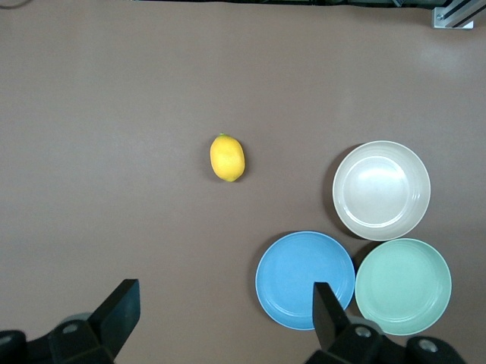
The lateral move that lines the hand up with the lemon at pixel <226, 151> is 2.4 cm left.
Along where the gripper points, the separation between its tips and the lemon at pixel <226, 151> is 37.0 cm.
